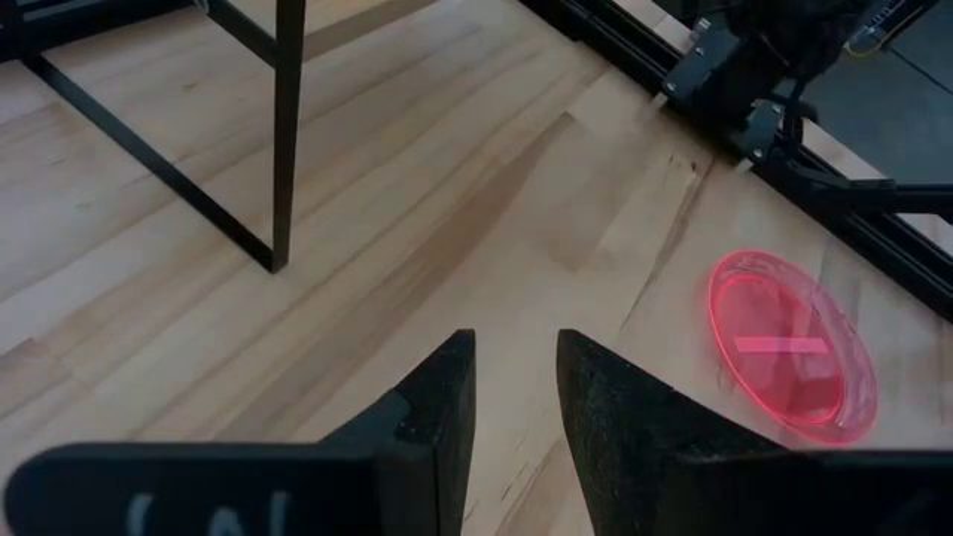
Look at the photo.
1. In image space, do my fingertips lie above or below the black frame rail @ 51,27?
below
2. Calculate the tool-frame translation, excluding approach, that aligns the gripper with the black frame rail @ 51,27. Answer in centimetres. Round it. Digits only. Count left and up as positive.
[27, 10]
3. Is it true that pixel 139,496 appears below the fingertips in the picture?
yes
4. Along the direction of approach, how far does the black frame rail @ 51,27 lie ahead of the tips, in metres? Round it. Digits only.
0.22
